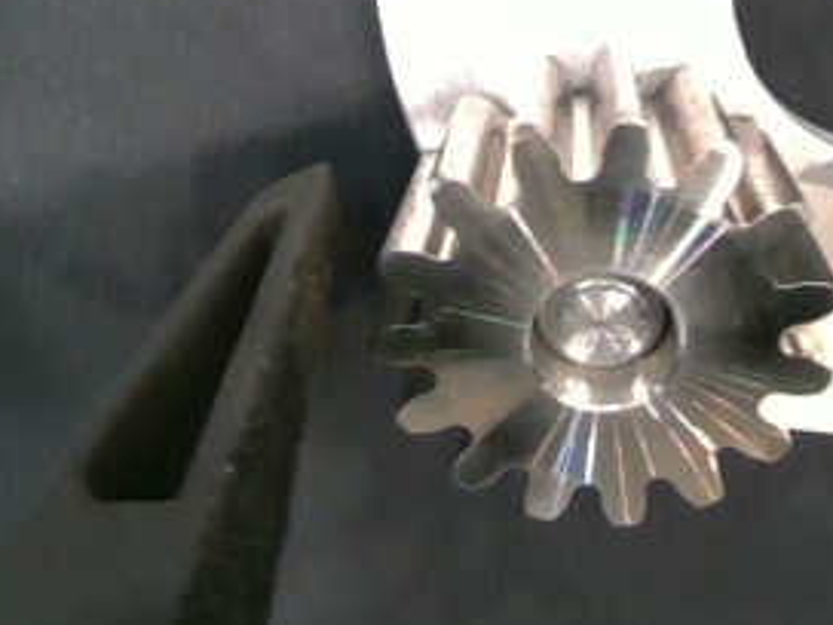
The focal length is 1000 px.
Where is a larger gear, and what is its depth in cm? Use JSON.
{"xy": [607, 258], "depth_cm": 10.3}
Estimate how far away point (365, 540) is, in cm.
17.0
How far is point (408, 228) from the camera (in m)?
0.106
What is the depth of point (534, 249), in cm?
10.2
